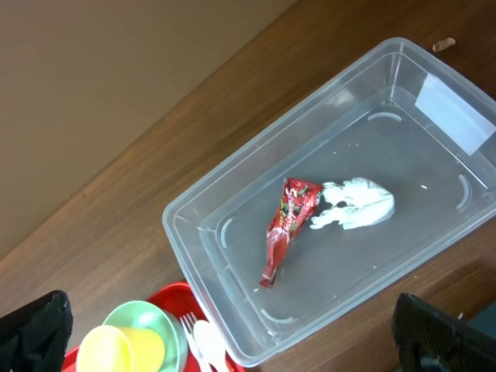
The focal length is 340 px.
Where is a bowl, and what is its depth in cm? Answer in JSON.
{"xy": [136, 314], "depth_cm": 41.5}
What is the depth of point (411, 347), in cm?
8.6
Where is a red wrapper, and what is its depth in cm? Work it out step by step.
Location: (302, 191)
Edges: (267, 287), (305, 181)
Size in the image = √((305 − 267)² + (287 − 181)²) = 113 px
Real size ≈ 13.3 cm
Depth = focal length × real size ÷ size in the image = 340 × 13.3 ÷ 113 = 40.0 cm
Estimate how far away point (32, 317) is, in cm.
7.7
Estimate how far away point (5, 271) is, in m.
0.574
